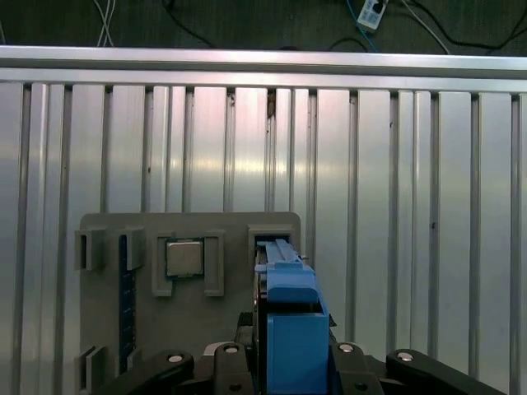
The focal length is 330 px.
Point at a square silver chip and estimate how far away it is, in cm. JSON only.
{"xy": [185, 257], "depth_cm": 29.6}
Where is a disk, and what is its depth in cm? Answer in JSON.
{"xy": [288, 313], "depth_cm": 11.6}
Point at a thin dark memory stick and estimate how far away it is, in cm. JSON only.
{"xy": [126, 305], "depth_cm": 28.7}
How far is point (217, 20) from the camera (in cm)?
116.6
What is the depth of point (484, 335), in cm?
31.2
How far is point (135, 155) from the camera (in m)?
0.32
